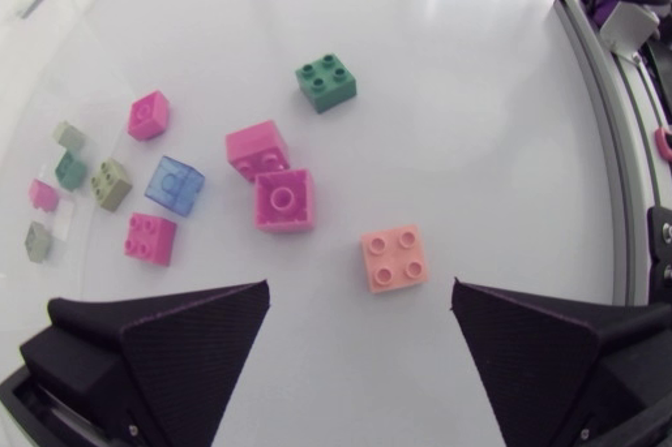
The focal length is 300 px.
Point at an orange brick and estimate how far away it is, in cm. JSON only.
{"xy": [394, 258], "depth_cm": 15.2}
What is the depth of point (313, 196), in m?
0.175
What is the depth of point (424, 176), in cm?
18.4
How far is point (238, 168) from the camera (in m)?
0.162
